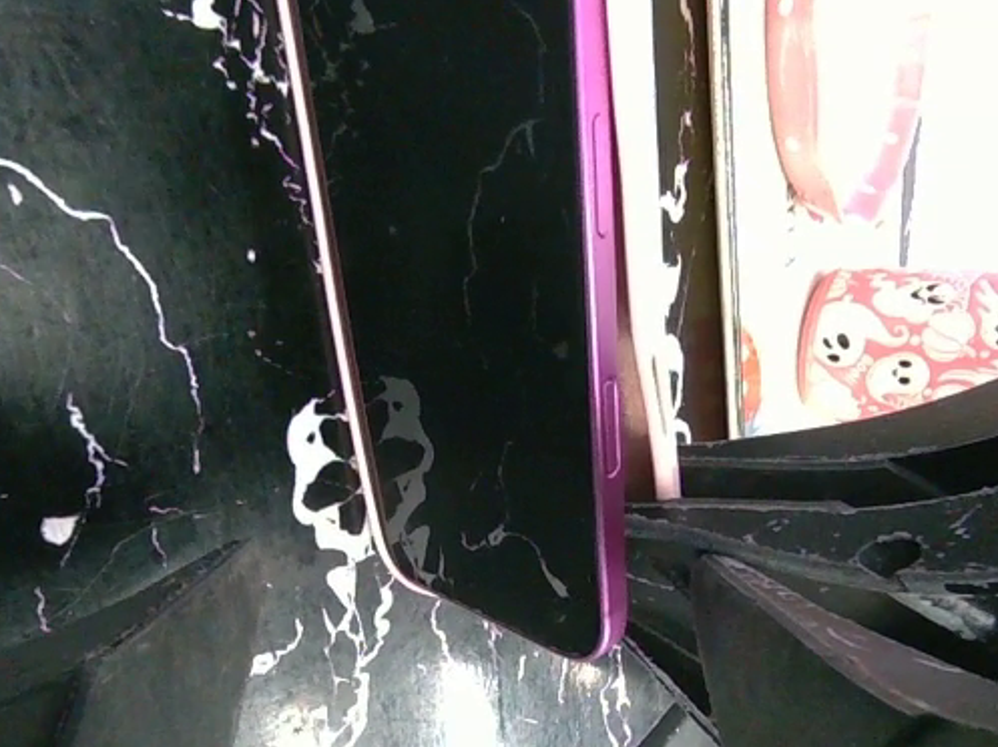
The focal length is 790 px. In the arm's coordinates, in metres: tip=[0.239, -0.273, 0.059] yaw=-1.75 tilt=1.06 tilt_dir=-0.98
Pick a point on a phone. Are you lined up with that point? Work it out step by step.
Phone: at (454, 115)
Where the gripper would land if lowered straight down: (306, 521)
Error right in the image ≈ -0.007 m (measured in the arm's xy plane; from this camera angle, the point appears right of the landing spot)
Error up in the image ≈ 0.080 m
Image right, in the arm's axes = (cos(yaw), sin(yaw)) = (cos(-1.75), sin(-1.75)) = (-0.178, -0.984)
Image up, in the arm's axes = (-sin(yaw), cos(yaw)) = (0.984, -0.178)
Move = error right · image right + error up · image up = -0.007 · (-0.178, -0.984) + 0.080 · (0.984, -0.178) = (0.080, -0.007) m
Target = tip + move = (0.239, -0.273) + (0.080, -0.007) = (0.319, -0.280) m
Length of the move = √(0.080² + (-0.007)²) = 0.080 m
Lined up (within 0.02 m)? 0.080 ≥ 0.02, so no
